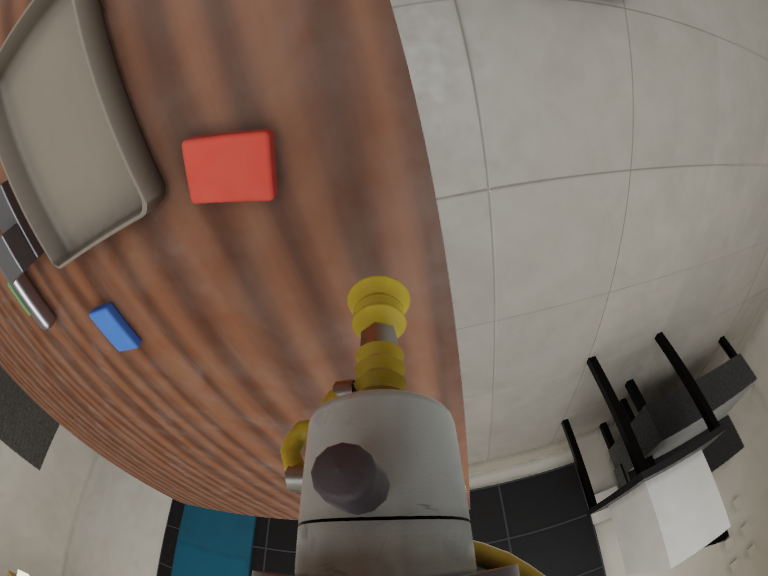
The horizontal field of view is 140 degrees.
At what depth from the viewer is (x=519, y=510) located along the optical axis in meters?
1.921

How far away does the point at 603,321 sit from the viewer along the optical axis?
1336 millimetres

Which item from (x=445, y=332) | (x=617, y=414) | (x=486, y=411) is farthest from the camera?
(x=486, y=411)

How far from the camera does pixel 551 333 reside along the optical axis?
1364 millimetres

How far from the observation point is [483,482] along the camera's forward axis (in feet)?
7.320

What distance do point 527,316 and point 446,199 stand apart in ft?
2.224

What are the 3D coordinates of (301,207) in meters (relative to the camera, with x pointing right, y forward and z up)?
(-0.047, 0.170, 0.045)

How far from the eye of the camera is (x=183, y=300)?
209 millimetres

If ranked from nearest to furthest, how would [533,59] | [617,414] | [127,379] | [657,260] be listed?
[127,379] → [533,59] → [657,260] → [617,414]

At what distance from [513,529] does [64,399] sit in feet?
9.037

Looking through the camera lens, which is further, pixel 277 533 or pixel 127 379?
pixel 277 533

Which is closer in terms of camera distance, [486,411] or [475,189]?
[475,189]

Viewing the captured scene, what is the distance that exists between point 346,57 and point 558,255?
3.917 ft

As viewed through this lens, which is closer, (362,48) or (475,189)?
(362,48)

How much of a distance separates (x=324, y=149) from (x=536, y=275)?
1.184 m

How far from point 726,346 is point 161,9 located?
3444 millimetres

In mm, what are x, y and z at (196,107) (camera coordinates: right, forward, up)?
(-100, 128, 97)

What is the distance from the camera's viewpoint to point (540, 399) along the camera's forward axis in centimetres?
174.9

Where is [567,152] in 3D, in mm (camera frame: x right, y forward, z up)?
(600, 843, 443)

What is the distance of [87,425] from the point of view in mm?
417

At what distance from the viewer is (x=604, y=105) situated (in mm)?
729

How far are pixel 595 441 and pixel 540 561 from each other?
46.23 inches

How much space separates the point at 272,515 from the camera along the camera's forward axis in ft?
2.327
